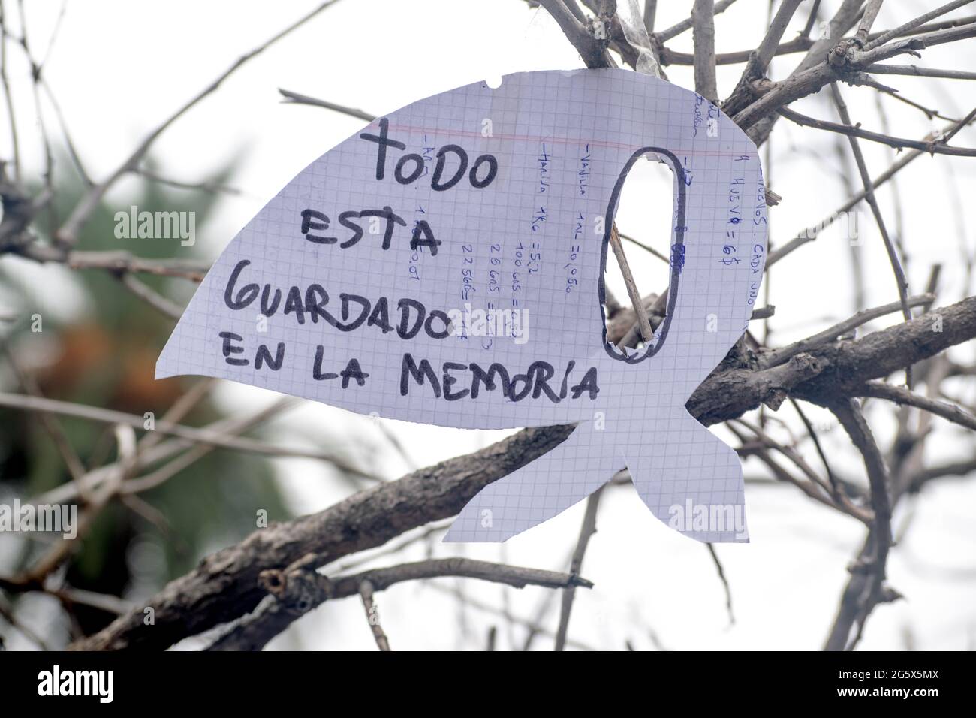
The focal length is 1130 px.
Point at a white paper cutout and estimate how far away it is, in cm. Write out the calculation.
Position in the image: (503, 270)
Endpoints: (210, 270), (751, 304)
Apparent size = √((751 − 210)² + (304 − 270)²) = 542 px
Actual size ≈ 24.0 cm
Depth = focal length × actual size ÷ apparent size = 1130 × 24.0 ÷ 542 = 50.0 cm
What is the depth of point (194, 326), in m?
0.49
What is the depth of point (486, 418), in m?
0.51
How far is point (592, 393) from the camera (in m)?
0.50
